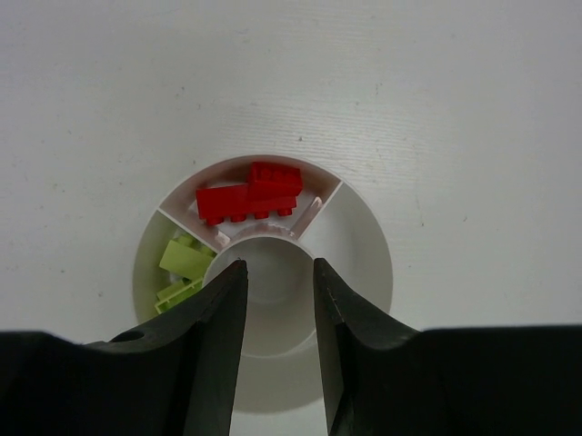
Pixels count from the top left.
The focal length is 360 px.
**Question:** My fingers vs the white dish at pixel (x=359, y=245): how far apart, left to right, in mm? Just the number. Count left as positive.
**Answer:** -45

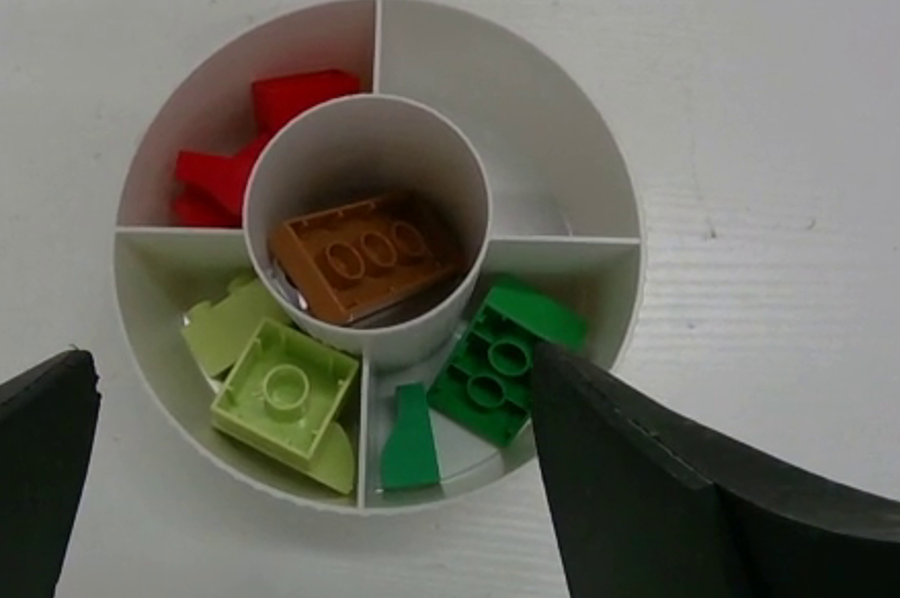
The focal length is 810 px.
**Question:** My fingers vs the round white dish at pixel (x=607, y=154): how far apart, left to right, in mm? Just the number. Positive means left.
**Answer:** -80

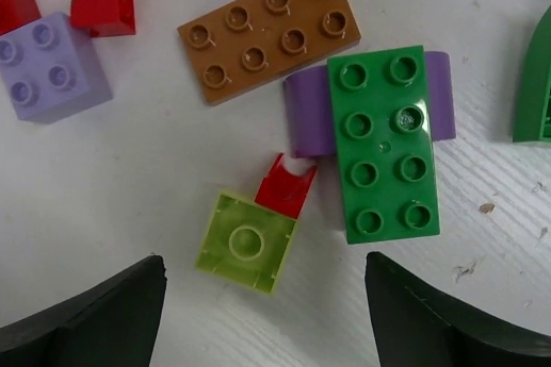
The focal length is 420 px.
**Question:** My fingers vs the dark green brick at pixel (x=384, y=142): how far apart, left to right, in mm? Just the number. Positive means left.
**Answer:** -40

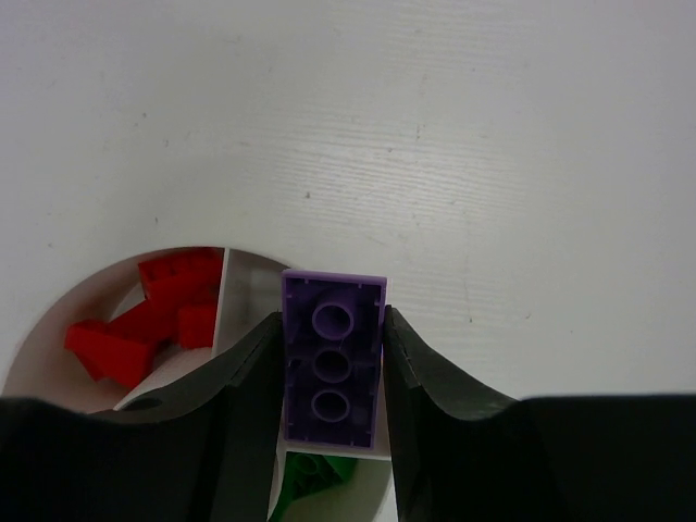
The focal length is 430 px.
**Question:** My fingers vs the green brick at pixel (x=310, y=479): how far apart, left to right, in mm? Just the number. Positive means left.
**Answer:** 13

